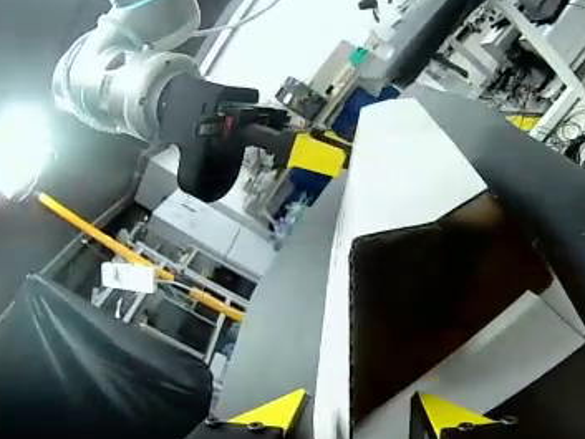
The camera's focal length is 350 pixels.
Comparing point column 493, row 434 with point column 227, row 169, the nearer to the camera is point column 493, row 434.
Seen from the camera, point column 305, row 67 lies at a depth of 4.564 m.
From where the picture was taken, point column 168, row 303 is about 3.499 m away.
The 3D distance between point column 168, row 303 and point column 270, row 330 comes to 3.313 m.
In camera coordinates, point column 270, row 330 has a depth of 0.532 m.
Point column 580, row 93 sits 1.101 m from the camera.
